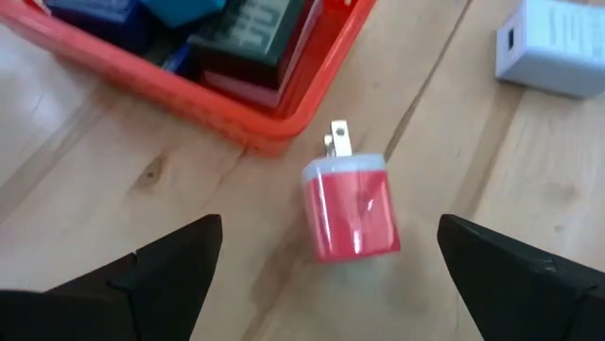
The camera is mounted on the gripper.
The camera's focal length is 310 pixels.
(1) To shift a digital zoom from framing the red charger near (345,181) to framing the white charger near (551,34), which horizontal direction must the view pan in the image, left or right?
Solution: Right.
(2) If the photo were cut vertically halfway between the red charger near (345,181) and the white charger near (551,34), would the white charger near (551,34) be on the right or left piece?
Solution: Right.
